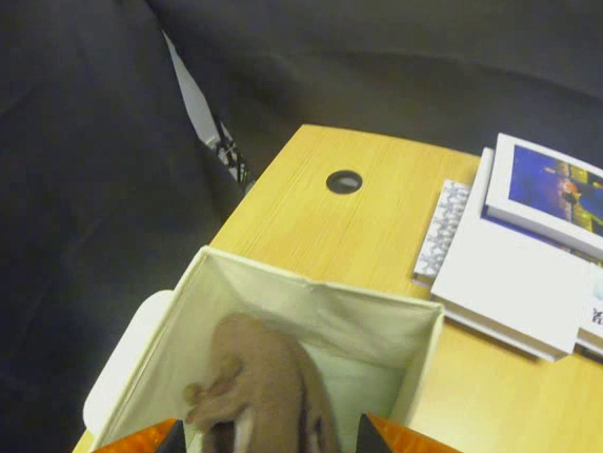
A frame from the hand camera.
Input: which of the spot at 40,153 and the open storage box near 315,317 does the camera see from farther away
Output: the spot at 40,153
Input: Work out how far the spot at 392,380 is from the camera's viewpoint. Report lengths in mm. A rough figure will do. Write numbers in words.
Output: three hundred twenty-two millimetres
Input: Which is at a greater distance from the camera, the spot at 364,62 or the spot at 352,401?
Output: the spot at 364,62
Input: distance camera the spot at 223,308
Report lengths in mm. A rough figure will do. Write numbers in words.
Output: three hundred millimetres
